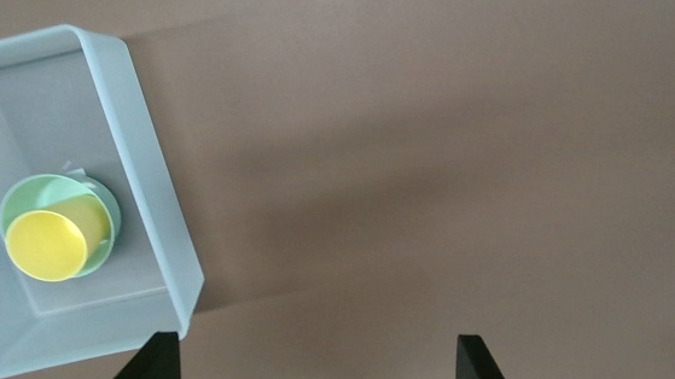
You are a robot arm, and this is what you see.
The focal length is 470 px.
- To get my fingers lined up with the cup seen at (x=47, y=244), which way and how far do I move sideways?
- 29.7 centimetres left.
- How much does the wrist need to advance for the fingertips to be even with the cup seen at (x=47, y=244)?
- 30.3 centimetres.
